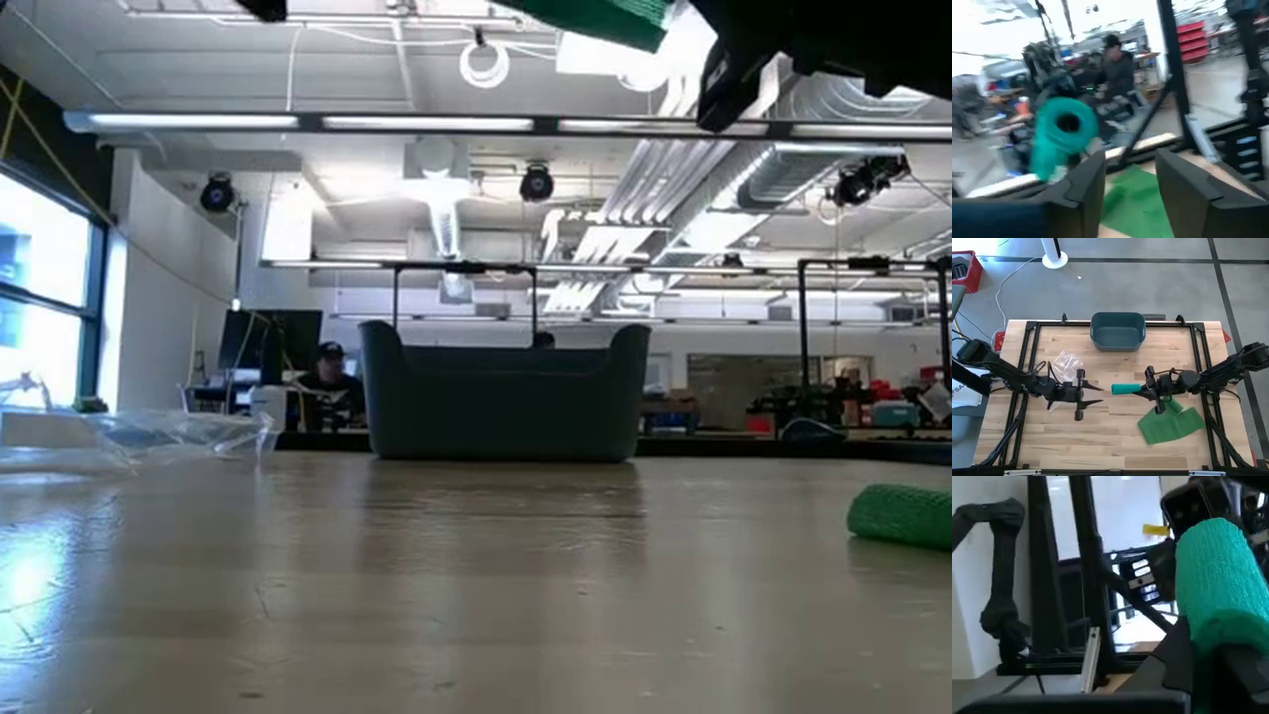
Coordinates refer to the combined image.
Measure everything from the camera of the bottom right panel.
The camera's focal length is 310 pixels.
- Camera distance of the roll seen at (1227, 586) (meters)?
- ~0.090 m
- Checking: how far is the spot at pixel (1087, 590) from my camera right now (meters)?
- ~0.660 m
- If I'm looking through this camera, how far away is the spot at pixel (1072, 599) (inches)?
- ~110.5 in
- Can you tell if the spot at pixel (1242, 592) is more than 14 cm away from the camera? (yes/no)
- No
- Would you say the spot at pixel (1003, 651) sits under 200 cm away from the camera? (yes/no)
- Yes
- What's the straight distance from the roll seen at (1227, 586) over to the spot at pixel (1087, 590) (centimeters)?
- ~57.6 cm
